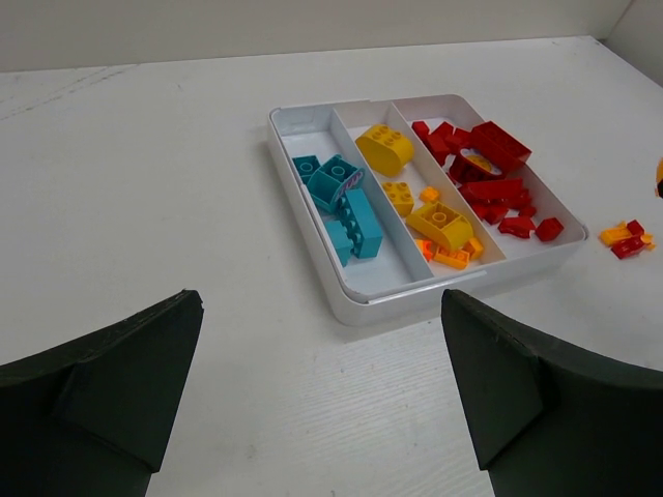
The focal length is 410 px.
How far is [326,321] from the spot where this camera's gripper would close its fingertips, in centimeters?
21.0

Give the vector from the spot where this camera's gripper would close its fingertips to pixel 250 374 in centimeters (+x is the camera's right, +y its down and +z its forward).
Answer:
(-6.1, 7.8, 17.0)

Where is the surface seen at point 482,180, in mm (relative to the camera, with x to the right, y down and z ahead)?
(168, -83, 458)

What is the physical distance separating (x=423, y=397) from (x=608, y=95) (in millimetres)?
640

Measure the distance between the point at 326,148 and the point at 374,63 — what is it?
0.767 feet

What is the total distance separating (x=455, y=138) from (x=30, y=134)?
492 millimetres

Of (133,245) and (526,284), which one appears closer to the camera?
(133,245)

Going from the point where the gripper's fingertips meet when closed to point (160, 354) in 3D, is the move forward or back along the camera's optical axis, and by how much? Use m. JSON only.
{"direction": "back", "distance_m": 0.032}

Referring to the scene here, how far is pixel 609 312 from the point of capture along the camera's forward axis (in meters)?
0.40

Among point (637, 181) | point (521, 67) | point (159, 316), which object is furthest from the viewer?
point (521, 67)

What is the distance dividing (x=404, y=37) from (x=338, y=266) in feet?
1.68

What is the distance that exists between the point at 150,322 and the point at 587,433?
0.10m

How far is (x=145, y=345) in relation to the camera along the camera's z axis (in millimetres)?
109

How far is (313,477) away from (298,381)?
69 mm

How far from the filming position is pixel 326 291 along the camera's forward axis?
0.36 meters

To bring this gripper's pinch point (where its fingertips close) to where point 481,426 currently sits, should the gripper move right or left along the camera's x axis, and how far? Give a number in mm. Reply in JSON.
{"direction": "right", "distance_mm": 47}

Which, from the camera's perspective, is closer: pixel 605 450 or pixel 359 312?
pixel 605 450

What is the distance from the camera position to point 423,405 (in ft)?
1.05

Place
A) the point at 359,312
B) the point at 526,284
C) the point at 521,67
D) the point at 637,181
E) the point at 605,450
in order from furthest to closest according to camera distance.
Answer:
1. the point at 521,67
2. the point at 637,181
3. the point at 526,284
4. the point at 359,312
5. the point at 605,450

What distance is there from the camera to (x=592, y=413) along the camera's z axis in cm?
6.3

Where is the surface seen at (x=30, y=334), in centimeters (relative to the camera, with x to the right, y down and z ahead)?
(-23.9, 6.4, 31.6)

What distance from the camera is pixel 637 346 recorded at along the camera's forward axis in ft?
1.24

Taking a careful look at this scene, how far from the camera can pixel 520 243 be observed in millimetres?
433

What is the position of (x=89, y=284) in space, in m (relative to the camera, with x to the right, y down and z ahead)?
(-0.212, 0.026, 0.348)

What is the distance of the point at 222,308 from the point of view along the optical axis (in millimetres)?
350

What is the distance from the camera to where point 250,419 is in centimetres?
29.9

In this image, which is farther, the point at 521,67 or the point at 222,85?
the point at 521,67
